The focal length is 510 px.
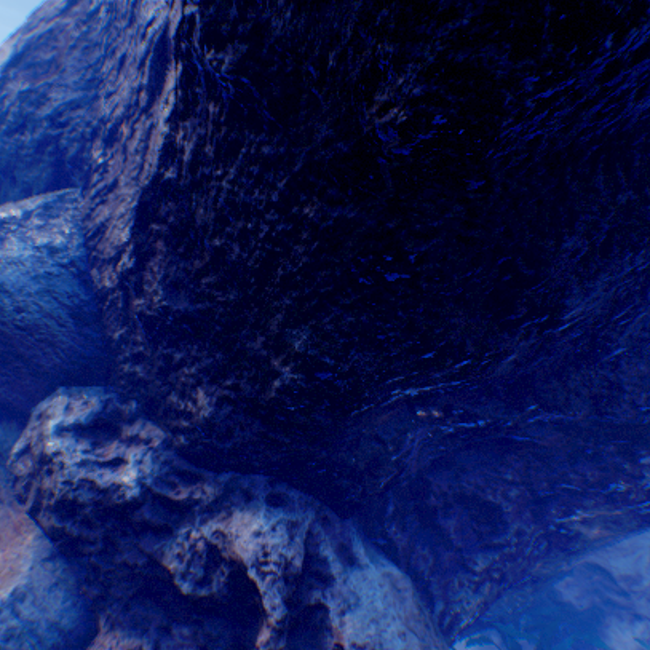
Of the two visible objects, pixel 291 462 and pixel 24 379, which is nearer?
pixel 291 462

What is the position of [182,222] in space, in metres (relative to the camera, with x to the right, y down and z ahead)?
(-0.90, -0.65, 3.13)

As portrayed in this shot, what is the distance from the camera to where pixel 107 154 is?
4.52 meters

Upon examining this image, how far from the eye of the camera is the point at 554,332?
312 cm

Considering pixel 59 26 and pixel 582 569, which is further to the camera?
pixel 582 569

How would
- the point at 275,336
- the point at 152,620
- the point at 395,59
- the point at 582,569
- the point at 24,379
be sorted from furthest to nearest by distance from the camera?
the point at 582,569 > the point at 24,379 > the point at 152,620 > the point at 275,336 > the point at 395,59

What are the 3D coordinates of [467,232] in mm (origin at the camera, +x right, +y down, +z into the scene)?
(604, -403, 2216)

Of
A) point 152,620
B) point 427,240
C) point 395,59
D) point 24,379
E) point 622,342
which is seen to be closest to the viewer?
point 395,59

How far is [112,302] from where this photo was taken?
4143mm

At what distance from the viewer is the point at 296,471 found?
393 cm

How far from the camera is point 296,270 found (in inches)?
104

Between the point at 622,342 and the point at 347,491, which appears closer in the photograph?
the point at 622,342

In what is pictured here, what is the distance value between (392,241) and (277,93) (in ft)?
2.70

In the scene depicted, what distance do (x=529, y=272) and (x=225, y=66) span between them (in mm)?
1703

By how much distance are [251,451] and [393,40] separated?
2846 mm

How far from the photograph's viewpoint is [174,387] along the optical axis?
3.76 m

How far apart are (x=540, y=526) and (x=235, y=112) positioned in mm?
4502

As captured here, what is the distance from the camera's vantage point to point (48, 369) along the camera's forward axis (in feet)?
14.6

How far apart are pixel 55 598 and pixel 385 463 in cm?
279

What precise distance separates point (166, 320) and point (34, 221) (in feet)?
6.88

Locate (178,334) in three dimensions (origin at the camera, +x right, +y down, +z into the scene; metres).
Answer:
(-1.05, 0.06, 3.58)

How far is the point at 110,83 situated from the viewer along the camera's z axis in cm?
452

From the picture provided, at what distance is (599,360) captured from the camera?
3544 millimetres
